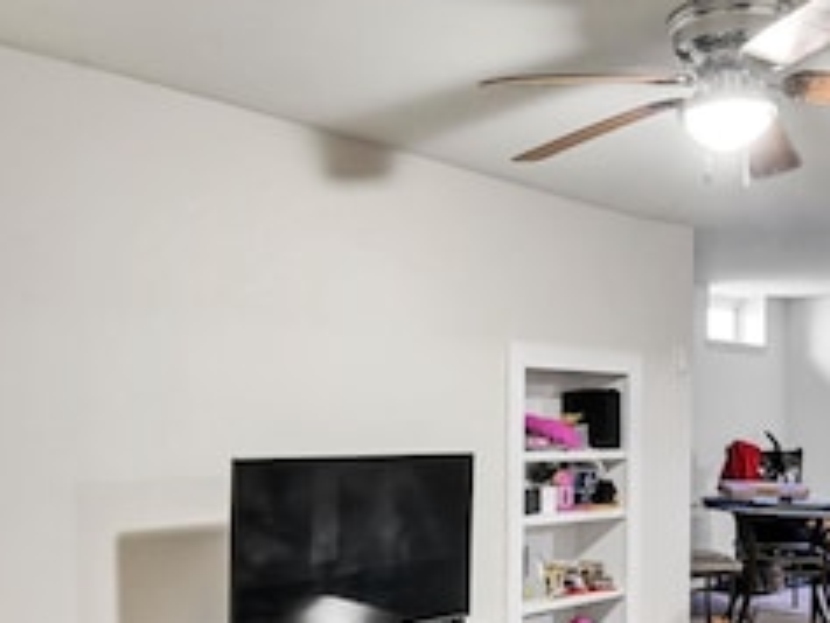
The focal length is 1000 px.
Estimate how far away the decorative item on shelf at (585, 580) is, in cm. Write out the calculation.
Endpoints: (544, 582), (613, 575)
Real size ~ 32.8 cm
Size in pixels = sqrt((613 - 544)**2 + (582 - 575)**2) = 69 px
Depth = focal length * real size / size in pixels = 1000 * 32.8 / 69 = 475.4 cm
